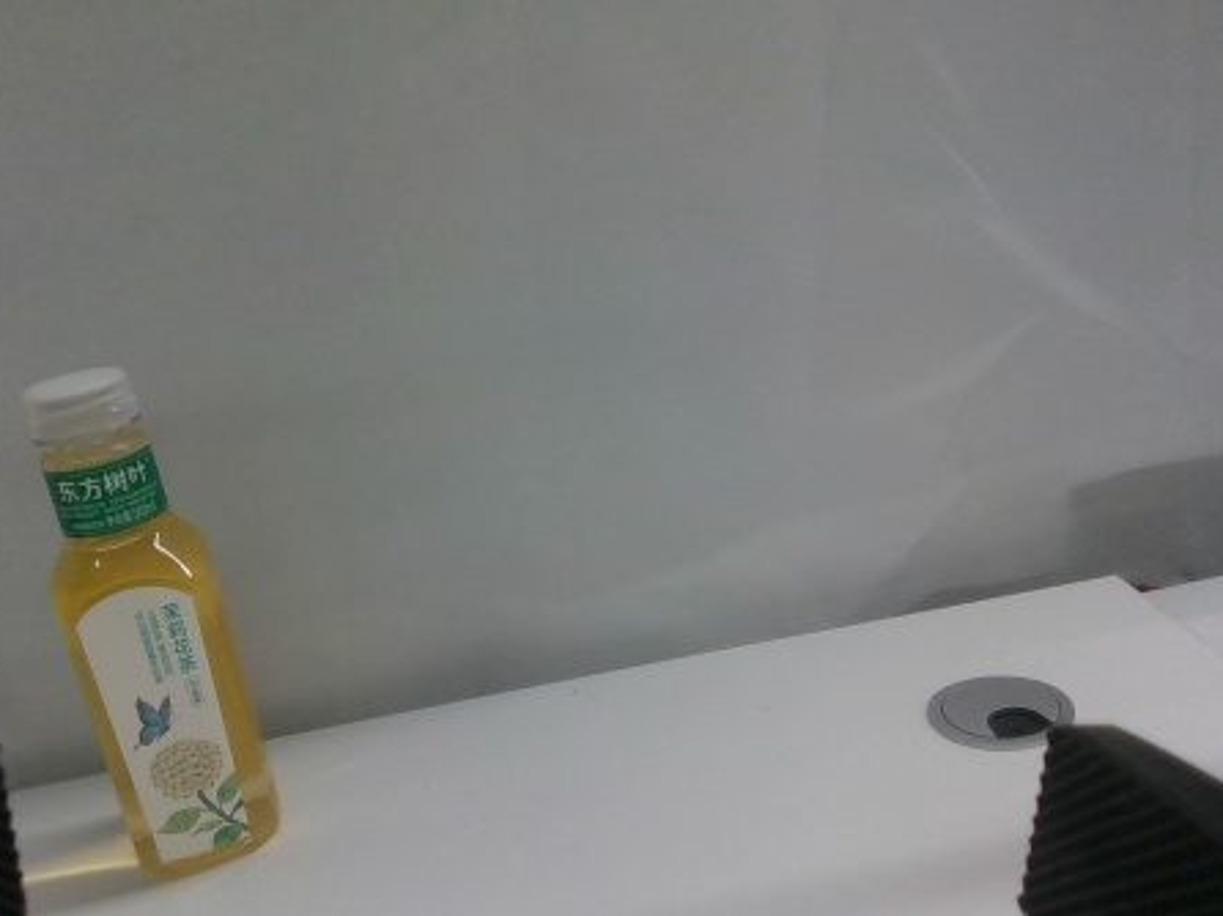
(1) Ignore everything else; how wide is the bottle?
[A] 0.062 metres
[B] 0.087 metres
[C] 0.031 metres
[D] 0.044 metres
Solution: A
(2) How long would the bottle be if I held it up to a ruler?
[A] 0.107 metres
[B] 0.213 metres
[C] 0.027 metres
[D] 0.054 metres
Solution: B
(3) How far away does the bottle sit from the point where this was shot?
[A] 0.046 metres
[B] 0.100 metres
[C] 0.221 metres
[D] 0.484 metres
Solution: D
